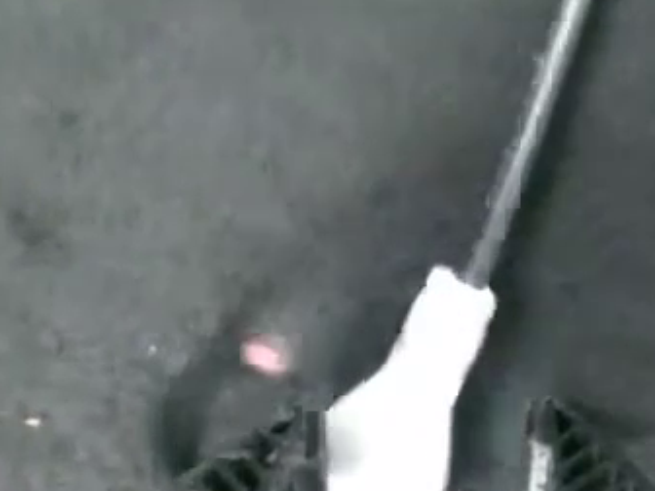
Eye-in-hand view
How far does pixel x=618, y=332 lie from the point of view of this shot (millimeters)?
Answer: ~114 millimeters
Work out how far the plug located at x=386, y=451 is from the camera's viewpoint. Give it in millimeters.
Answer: ~116 millimeters
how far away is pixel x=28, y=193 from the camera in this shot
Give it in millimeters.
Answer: ~120 millimeters
